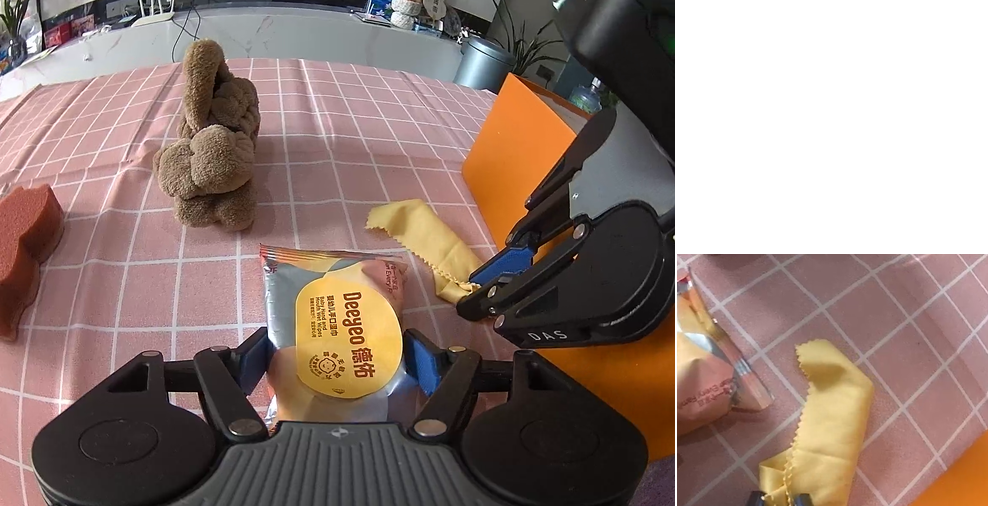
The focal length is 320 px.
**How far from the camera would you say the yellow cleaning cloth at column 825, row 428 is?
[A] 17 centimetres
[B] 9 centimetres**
A

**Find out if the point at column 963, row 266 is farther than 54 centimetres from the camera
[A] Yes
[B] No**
B

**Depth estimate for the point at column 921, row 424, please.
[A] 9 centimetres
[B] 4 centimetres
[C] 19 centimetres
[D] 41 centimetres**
C

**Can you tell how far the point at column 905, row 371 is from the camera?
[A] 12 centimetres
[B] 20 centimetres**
B

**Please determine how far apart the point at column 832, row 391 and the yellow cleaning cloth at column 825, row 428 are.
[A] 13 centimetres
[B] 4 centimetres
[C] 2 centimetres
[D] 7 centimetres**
C

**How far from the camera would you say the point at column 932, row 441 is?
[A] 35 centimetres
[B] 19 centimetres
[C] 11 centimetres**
B

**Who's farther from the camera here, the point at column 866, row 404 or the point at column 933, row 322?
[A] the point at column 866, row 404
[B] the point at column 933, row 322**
B

